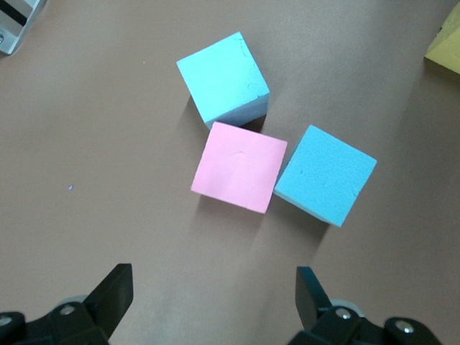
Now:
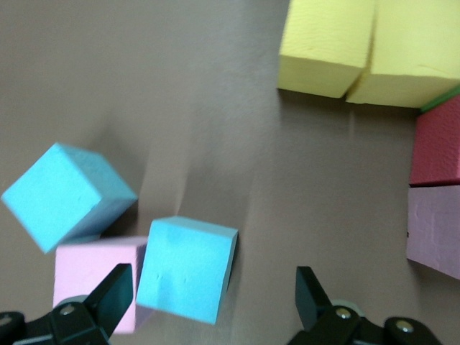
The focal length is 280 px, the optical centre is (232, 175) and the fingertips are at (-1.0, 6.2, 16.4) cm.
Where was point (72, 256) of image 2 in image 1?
[226, 134]
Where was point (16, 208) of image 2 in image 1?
[186, 77]
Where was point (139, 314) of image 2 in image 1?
[271, 200]
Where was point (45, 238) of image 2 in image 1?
[206, 111]
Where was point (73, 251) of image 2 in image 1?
[229, 130]
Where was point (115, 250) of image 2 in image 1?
[268, 140]
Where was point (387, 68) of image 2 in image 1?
out of view
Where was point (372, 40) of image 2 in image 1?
out of view
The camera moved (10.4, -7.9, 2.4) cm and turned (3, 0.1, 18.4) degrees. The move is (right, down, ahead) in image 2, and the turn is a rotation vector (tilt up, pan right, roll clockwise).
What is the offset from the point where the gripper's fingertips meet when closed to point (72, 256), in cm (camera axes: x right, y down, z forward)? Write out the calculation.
Same point in image 1: (226, 134)
Lens distortion: small
Corrected for the turn = (226, 134) rotated by (-3, -0.1, -18.4) degrees = (215, 153)
Disparity in x = 215 - 72 = 143 px
Pixels from centre = 215 - 232 = -17 px
Depth = (focal length * move right - pixels from centre * move ahead) / disparity = (280 * 10.4 - (-17) * 2.4) / 143 = (2912 - (-40.8)) / 143 = 2952.8 / 143 = 20.6 cm
Right of the camera: about -11.9 cm
Down from the camera: about 6.1 cm
From the fingertips = (right, down, depth) - fingertips = (-11.9, 6.1, 20.6) - (-1.0, 6.2, 16.4) = (-10.9, -0.1, 4.2) cm
Between the fingers? no
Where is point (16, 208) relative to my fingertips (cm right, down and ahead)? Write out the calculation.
Same point in image 1: (186, 77)
Lens distortion: small
Corrected for the turn = (186, 77) rotated by (-3, -0.1, -18.4) degrees = (160, 112)
Disparity in x = 160 - 16 = 144 px
Pixels from centre = 160 - 232 = -72 px
Depth = (focal length * move right - pixels from centre * move ahead) / disparity = (280 * 10.4 - (-72) * 2.4) / 144 = (2912 - (-172.8)) / 144 = 3084.8 / 144 = 21.4 cm
Right of the camera: about -16.7 cm
Down from the camera: about 2.5 cm
From the fingertips = (right, down, depth) - fingertips = (-16.7, 2.5, 21.4) - (-1.0, 6.2, 16.4) = (-15.7, -3.7, 5.0) cm
Between the fingers? no
